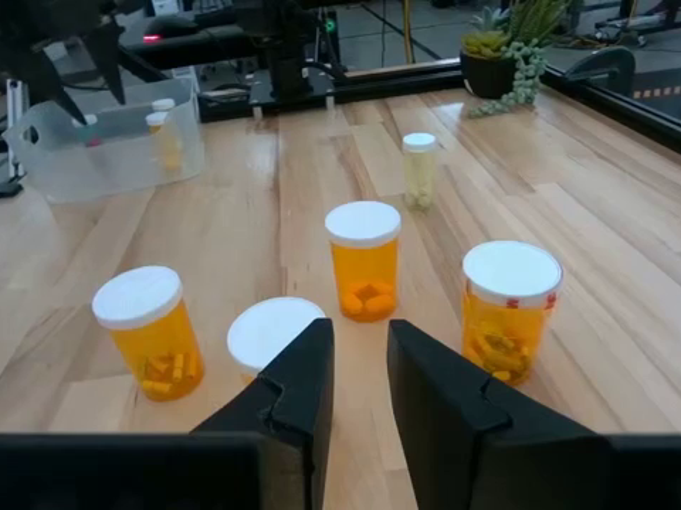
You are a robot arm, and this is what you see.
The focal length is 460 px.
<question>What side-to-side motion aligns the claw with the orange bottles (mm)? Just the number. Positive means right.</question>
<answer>+16</answer>
